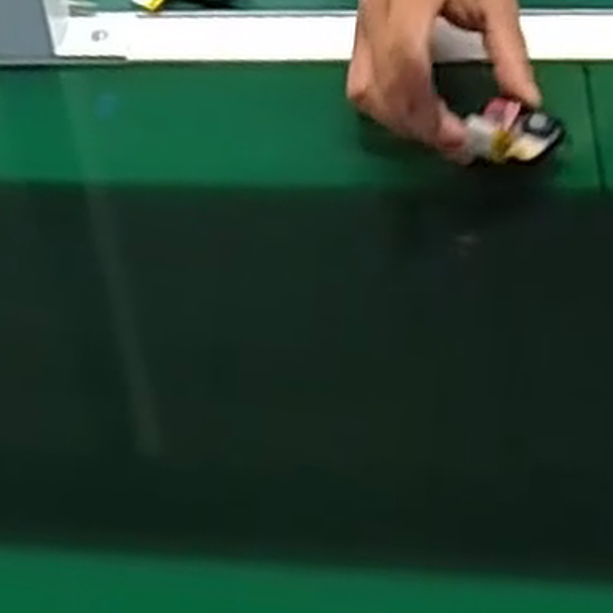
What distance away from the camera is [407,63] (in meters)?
0.567

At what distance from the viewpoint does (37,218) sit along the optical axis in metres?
0.749

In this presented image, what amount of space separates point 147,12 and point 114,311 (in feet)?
0.619

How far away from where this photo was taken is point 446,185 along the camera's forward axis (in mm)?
640

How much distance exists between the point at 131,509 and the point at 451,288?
10.40 inches

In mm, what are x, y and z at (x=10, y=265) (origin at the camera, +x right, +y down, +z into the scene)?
(-181, -25, 751)

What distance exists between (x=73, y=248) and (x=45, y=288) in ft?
0.098

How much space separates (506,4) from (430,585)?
28.3 centimetres

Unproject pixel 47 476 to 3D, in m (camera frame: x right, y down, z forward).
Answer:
(-0.162, 0.106, 0.780)

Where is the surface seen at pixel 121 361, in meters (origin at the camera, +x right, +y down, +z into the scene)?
(-0.116, 0.034, 0.775)

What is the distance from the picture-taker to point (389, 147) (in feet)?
2.094

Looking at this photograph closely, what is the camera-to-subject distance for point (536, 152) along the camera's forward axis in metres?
0.588

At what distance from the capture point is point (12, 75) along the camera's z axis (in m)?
0.688

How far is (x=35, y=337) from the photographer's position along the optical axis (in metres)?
0.764

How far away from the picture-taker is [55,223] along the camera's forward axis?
0.754 m

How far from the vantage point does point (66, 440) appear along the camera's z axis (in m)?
0.783

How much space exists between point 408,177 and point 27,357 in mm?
273
